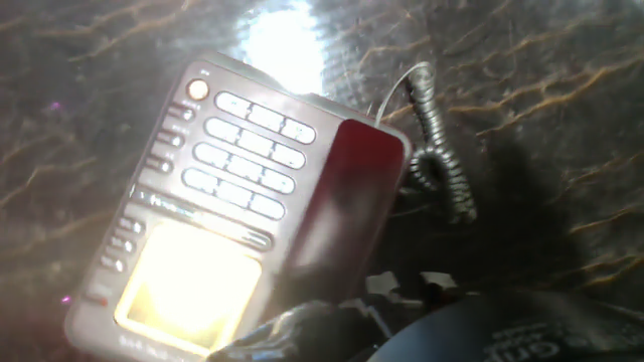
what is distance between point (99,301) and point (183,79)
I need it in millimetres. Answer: Approx. 150 millimetres.
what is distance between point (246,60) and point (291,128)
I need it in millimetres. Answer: Approx. 65 millimetres.
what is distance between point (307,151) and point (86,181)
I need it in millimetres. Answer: Approx. 168 millimetres.
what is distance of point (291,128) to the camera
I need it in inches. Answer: Approx. 12.0 inches.
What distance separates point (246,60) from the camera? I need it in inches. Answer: Approx. 12.9 inches.
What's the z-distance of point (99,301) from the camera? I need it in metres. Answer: Approx. 0.287 metres.
